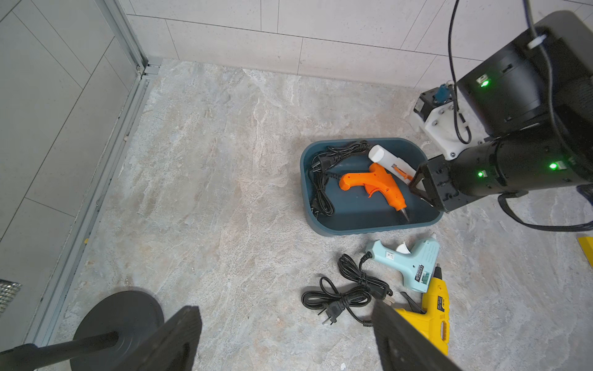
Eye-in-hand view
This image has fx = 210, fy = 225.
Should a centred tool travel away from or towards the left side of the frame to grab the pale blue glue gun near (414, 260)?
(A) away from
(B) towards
(A)
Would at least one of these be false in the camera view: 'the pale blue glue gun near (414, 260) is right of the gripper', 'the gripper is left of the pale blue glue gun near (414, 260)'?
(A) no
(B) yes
(A)
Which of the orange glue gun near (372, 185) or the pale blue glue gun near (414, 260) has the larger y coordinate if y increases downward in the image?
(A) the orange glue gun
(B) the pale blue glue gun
(B)
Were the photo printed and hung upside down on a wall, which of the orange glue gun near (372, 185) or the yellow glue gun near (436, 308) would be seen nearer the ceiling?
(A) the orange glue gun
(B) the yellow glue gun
(B)
